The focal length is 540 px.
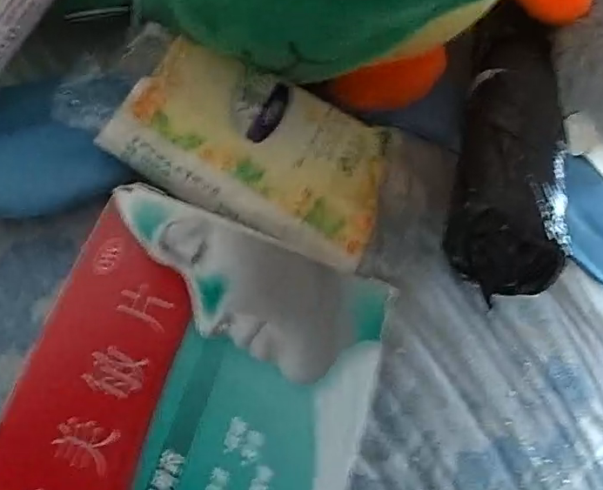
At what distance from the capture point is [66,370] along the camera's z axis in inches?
3.85

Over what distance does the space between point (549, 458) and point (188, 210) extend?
12.6 cm

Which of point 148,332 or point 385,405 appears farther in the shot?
point 385,405

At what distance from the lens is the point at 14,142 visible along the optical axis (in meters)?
0.127

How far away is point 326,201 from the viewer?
14.2 cm

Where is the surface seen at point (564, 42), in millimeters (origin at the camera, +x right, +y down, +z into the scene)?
(107, -81, 181)

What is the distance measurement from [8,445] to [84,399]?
0.059 ft

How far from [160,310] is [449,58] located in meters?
0.139

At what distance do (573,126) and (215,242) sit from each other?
16.0 centimetres

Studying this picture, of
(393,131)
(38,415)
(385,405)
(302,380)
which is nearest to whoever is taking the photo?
(38,415)

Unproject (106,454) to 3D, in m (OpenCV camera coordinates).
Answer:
(-0.036, 0.040, 0.091)

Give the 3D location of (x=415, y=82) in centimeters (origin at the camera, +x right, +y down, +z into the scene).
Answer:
(3.7, -5.0, 15.8)

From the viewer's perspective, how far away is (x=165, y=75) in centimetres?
13.9

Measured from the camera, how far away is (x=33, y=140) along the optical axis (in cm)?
12.9

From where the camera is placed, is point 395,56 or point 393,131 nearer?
point 395,56

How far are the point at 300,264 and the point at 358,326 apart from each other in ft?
0.067

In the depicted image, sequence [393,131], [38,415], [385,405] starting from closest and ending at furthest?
[38,415] → [385,405] → [393,131]

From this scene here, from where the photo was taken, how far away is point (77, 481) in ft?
0.283

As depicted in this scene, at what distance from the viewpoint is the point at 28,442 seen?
0.286 ft

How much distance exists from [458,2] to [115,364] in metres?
0.117

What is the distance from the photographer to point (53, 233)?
0.130 m

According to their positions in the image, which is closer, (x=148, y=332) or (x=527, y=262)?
(x=148, y=332)

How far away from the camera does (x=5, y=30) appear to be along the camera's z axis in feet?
0.399
